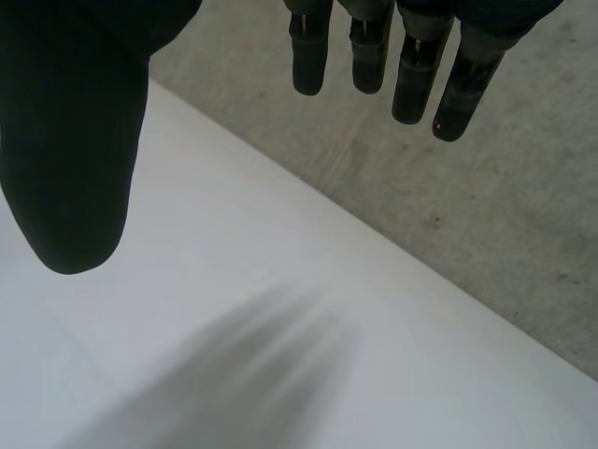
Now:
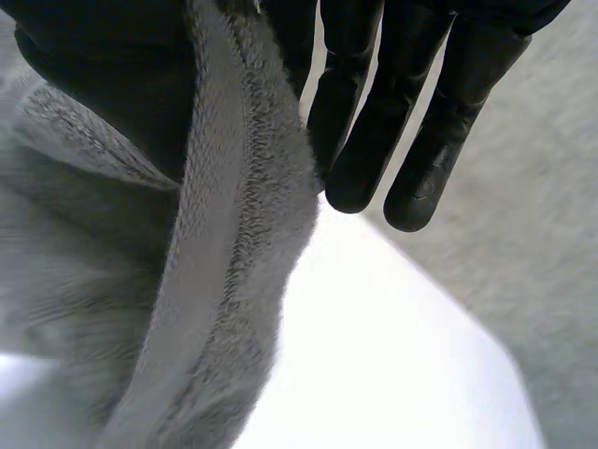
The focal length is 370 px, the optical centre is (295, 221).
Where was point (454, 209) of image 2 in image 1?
[563, 267]
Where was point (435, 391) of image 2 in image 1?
out of view
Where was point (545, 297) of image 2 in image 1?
out of view
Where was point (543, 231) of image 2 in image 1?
out of view
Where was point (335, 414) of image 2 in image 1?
out of view
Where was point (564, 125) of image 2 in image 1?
out of view
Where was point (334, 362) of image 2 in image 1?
out of view
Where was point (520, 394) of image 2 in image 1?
out of view
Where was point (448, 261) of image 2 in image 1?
[567, 326]
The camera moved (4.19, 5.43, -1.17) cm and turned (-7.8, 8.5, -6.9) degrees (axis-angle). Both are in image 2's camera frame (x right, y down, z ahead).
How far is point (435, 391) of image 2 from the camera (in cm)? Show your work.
Match in image 1: out of view, so can't triangulate
Depth by eye ≈ 39.3 cm
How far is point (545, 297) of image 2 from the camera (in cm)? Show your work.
Match in image 1: out of view, so can't triangulate
Depth by eye ≈ 60.3 cm
